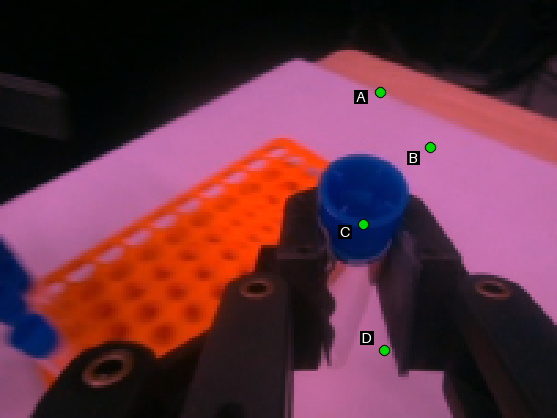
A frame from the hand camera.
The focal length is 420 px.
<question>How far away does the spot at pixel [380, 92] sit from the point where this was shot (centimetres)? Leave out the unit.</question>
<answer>53</answer>
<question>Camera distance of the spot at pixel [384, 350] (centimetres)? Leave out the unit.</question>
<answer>27</answer>
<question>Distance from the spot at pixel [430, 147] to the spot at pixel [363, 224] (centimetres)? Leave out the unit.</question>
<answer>36</answer>
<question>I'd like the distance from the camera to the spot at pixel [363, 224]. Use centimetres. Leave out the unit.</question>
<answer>8</answer>
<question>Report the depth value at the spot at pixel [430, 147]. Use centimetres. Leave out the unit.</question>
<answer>41</answer>
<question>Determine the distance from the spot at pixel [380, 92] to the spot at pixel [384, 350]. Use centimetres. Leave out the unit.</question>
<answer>36</answer>
